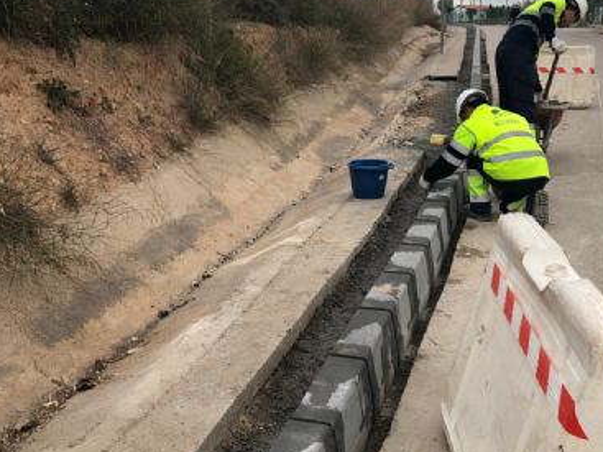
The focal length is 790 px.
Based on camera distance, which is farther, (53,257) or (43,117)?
(43,117)

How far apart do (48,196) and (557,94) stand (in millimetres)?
7200

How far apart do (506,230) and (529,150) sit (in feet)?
10.3

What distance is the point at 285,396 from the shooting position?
13.2 ft

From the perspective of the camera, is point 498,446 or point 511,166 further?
point 511,166

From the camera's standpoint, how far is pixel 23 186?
189 inches

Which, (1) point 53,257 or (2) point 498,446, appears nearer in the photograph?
(2) point 498,446

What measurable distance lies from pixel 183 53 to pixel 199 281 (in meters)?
3.23

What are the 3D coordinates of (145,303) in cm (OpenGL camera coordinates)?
(-104, -51, -517)

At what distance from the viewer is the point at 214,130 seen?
7.87 meters

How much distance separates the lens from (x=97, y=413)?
3.70m

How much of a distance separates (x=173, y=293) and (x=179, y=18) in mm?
3619

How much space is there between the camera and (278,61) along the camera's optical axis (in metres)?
11.3

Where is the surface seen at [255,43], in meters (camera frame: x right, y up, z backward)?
(-0.66, 2.59, -11.19)

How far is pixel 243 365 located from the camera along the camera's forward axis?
4.06 m

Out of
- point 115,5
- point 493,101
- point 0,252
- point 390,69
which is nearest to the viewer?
point 0,252

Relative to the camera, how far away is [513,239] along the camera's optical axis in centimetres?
299

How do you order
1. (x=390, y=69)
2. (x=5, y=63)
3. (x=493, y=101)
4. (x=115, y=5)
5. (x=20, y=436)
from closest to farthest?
(x=20, y=436) → (x=5, y=63) → (x=115, y=5) → (x=493, y=101) → (x=390, y=69)

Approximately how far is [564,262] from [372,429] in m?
1.36

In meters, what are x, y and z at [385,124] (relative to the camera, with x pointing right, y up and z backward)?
(1.29, 1.59, -12.50)

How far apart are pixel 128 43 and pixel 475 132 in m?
3.37

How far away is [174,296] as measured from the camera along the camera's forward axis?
17.9 feet

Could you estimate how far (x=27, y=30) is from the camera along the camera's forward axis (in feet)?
19.9
